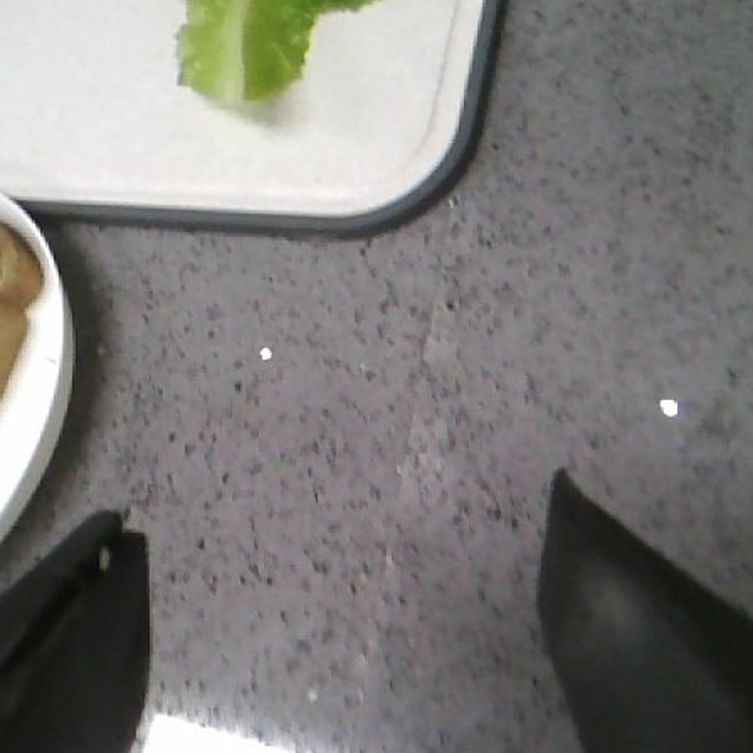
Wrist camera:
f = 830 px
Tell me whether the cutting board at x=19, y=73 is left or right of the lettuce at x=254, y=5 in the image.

left

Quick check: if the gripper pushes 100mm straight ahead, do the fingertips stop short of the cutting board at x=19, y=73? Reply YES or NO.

YES

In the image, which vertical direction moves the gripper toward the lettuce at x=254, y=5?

up

